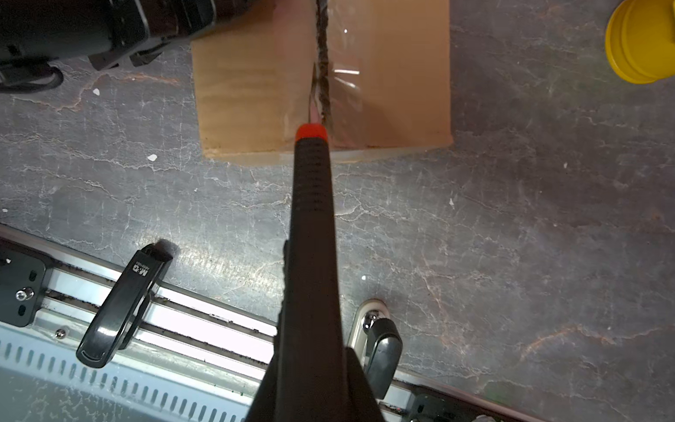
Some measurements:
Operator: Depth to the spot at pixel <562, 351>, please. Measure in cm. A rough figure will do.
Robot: Around 38 centimeters.
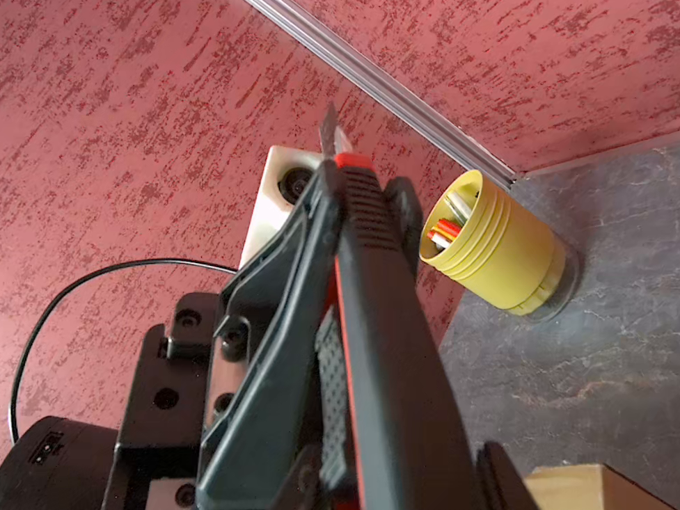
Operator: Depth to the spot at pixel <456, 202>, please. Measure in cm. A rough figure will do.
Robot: Around 55 centimeters.
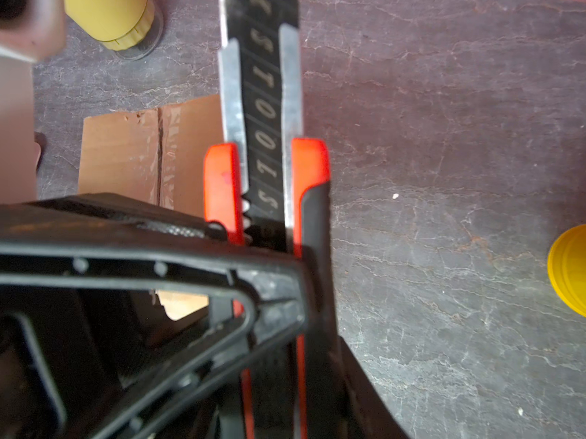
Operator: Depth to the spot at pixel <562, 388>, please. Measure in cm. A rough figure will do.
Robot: Around 27 centimeters.
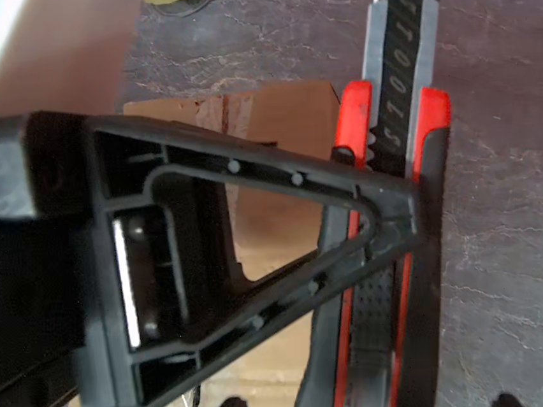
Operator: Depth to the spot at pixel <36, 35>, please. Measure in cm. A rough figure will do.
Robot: Around 12 centimeters.
